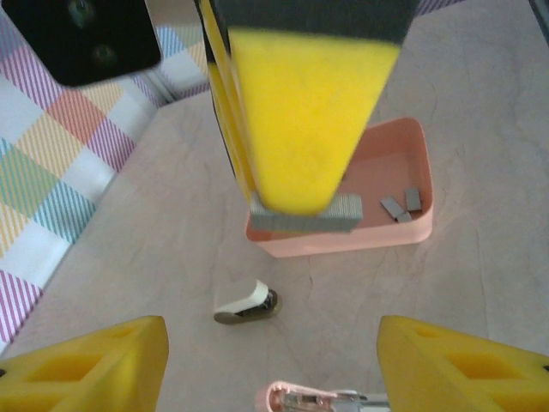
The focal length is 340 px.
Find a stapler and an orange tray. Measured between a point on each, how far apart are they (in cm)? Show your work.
Stapler: at (244, 300), depth ≈ 30.2 cm
Orange tray: at (389, 162), depth ≈ 36.8 cm
Difference across the image ≈ 20.3 cm
Depth difference = 36.8 - 30.2 = 6.6 cm
Total distance = √(difference across the image² + depth difference²) = √(20.3² + 6.6²) = 21.3 cm
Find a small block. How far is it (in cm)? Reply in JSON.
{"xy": [413, 192], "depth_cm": 32.5}
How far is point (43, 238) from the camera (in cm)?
57.0
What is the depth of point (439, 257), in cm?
28.3
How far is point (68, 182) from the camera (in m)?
0.619
